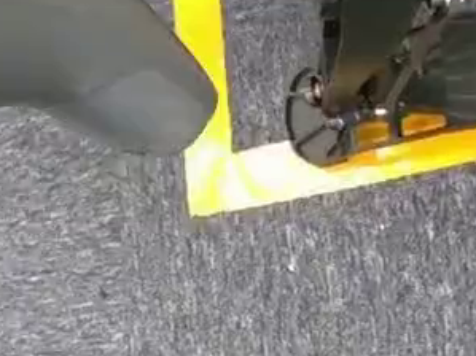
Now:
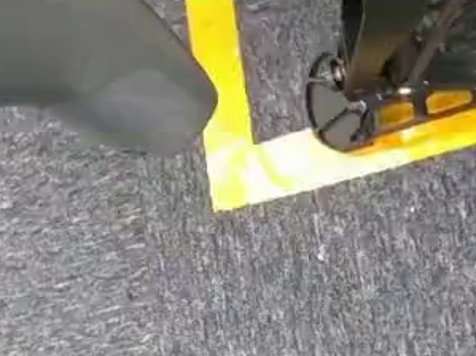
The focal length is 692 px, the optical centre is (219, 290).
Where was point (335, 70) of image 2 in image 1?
[314, 87]
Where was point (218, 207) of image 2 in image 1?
[195, 212]
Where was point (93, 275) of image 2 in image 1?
[67, 271]
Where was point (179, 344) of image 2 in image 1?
[148, 344]
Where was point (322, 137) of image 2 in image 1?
[299, 150]
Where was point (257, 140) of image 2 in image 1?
[235, 149]
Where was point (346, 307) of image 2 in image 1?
[313, 318]
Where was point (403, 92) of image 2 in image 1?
[379, 113]
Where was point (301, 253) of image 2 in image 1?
[273, 263]
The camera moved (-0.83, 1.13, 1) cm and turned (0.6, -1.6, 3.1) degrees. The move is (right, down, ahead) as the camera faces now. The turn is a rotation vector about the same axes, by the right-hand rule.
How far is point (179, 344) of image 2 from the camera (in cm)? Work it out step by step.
Same point in image 1: (148, 344)
Lens distortion: small
With the camera's turn undone = (148, 344) rotated by (-0.6, 1.6, -3.1) degrees = (171, 354)
Shift in y = 354 − 344 = 10 px
Pixels from centre = 354 − 290 = 64 px
Depth = (focal length × move down − pixels from centre × move ahead) ÷ shift = (692 × 1.13 − 64 × 1) ÷ 10 = (781.96 − 64) ÷ 10 = 717.96 ÷ 10 = 71.8 cm
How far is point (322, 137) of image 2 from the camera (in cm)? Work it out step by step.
Same point in image 1: (299, 150)
Lens distortion: small
With the camera's turn undone = (299, 150) rotated by (-0.6, 1.6, -3.1) degrees = (311, 152)
Shift in y = 152 − 137 = 15 px
Pixels from centre = 152 − 290 = -138 px
Depth = (focal length × move down − pixels from centre × move ahead) ÷ shift = (692 × 1.13 − (-138) × 1) ÷ 15 = (781.96 − (-138)) ÷ 15 = 919.96 ÷ 15 = 61.3 cm
